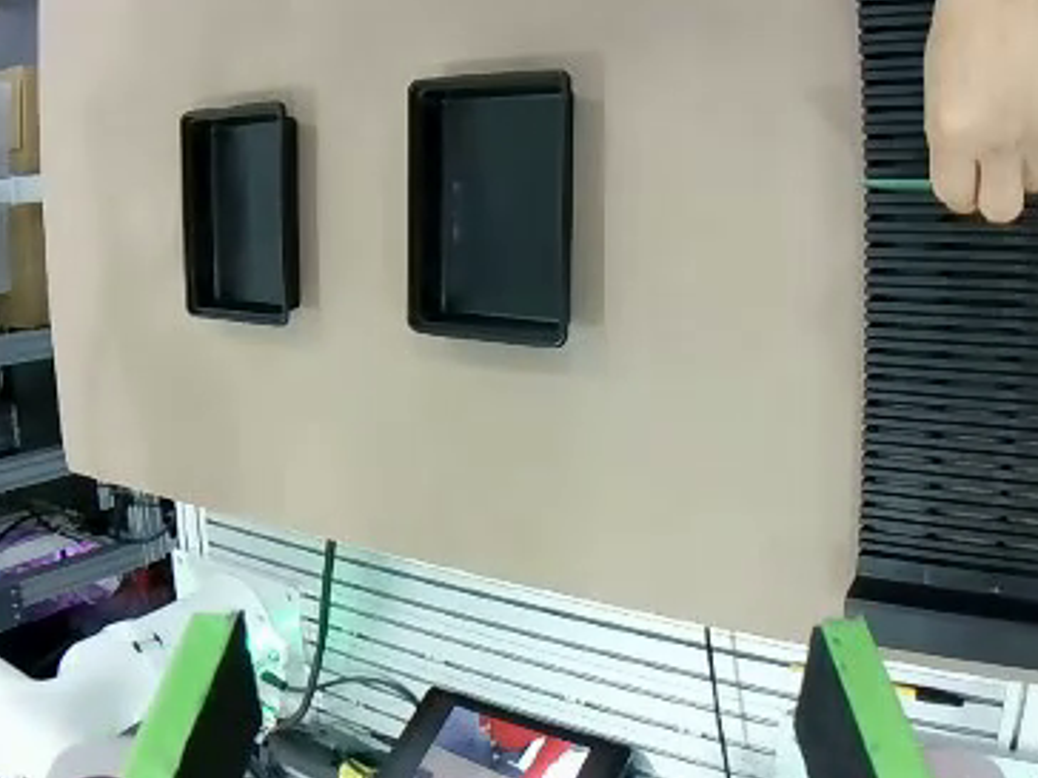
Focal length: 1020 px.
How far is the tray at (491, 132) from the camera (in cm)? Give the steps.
Real span ≈ 19.1 cm
Edges: (490, 75), (490, 340)
Span in pixels = 340 − 75 = 265 px
Distance = focal length × real span / span in pixels = 1020 × 19.1 / 265 = 73.5 cm
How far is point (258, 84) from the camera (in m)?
0.87
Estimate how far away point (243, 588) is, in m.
1.19
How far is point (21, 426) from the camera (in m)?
2.52
